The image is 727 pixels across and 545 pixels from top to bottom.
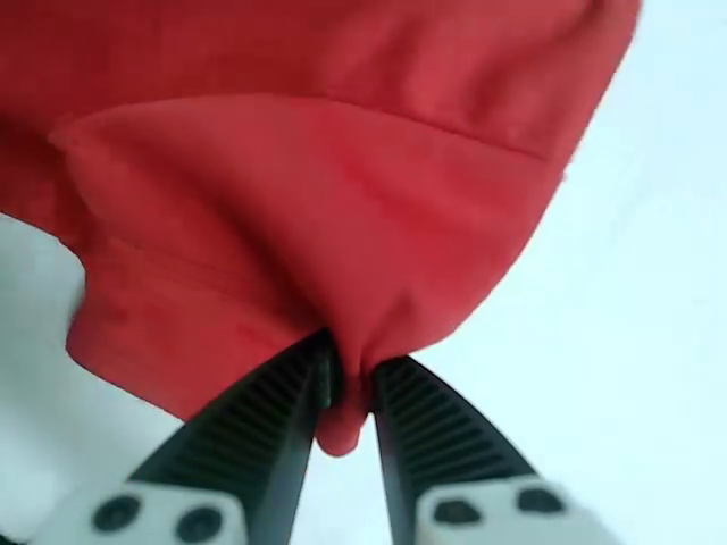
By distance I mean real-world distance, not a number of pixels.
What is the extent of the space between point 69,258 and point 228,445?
16.3cm

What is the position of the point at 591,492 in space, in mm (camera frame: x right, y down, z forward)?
(108, 110, 259)

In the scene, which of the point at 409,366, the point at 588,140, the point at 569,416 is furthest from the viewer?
the point at 569,416

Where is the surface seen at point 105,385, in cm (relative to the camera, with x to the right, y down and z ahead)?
(-12.4, 5.2, 23.6)

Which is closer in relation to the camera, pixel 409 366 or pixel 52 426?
pixel 409 366

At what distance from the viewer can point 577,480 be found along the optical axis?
0.840 ft

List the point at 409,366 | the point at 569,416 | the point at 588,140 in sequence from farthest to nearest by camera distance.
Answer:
the point at 569,416 > the point at 588,140 > the point at 409,366

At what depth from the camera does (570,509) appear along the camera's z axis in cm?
7.4

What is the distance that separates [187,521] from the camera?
2.80 inches

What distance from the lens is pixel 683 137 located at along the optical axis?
199 millimetres

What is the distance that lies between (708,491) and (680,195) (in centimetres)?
15.8

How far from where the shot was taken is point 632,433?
9.69 inches

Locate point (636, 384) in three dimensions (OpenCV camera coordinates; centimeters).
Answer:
(12.0, 5.1, 23.7)

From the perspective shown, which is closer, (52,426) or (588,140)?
(588,140)

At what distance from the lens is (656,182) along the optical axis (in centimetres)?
20.5

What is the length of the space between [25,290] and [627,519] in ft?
1.009

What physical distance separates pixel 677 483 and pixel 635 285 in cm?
11.4

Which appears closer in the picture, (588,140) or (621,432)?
(588,140)

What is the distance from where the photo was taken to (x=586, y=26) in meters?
0.181

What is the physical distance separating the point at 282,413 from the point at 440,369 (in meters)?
0.143

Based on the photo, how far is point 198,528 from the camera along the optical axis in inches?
2.81

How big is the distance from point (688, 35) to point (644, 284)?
9.7cm

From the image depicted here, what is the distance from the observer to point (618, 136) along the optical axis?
19.9cm
